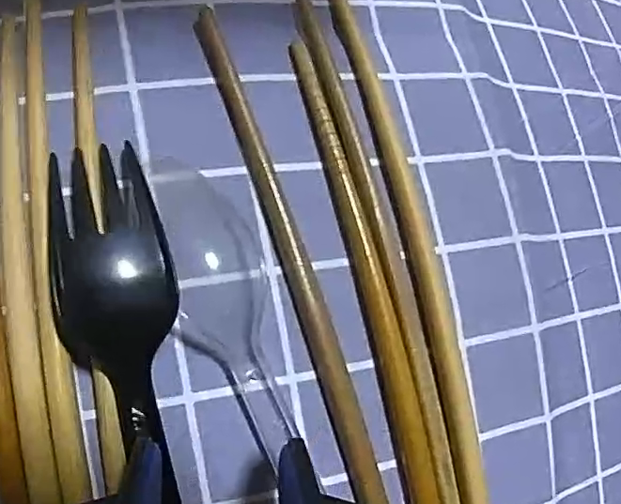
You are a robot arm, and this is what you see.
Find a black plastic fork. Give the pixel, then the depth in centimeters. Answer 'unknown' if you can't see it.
(109, 274), 12.0cm
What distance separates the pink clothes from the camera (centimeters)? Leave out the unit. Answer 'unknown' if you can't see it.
unknown
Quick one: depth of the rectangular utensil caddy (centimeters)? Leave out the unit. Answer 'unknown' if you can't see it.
unknown
